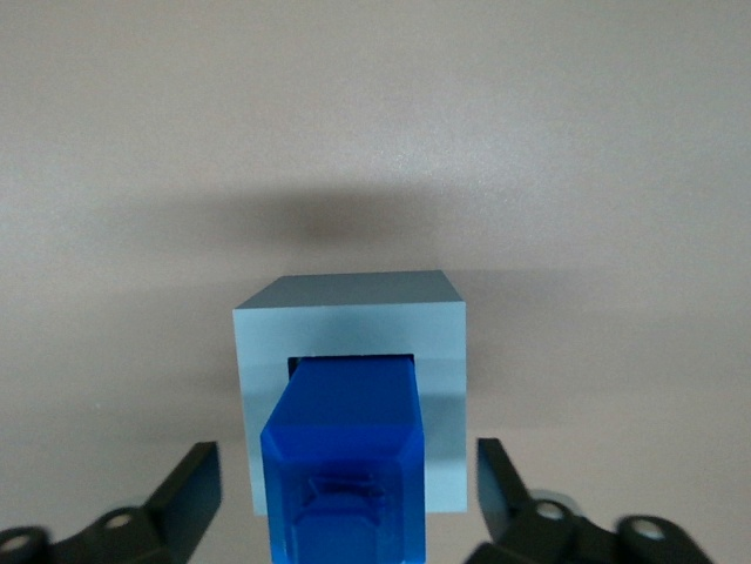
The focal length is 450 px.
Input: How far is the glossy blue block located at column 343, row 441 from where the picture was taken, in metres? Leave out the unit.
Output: 0.124
